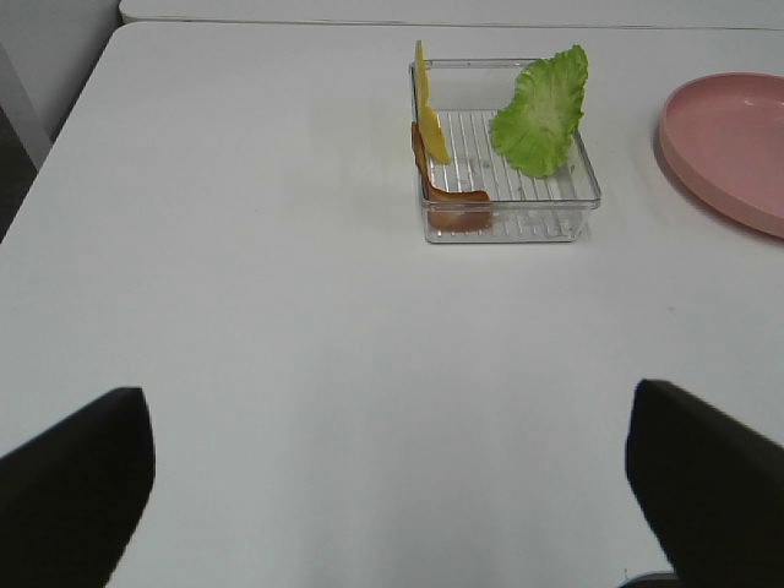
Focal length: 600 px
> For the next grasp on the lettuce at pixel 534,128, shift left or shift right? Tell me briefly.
The lettuce at pixel 534,128? right.
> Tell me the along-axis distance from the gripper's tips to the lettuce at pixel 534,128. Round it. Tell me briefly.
That'd be 16 in.
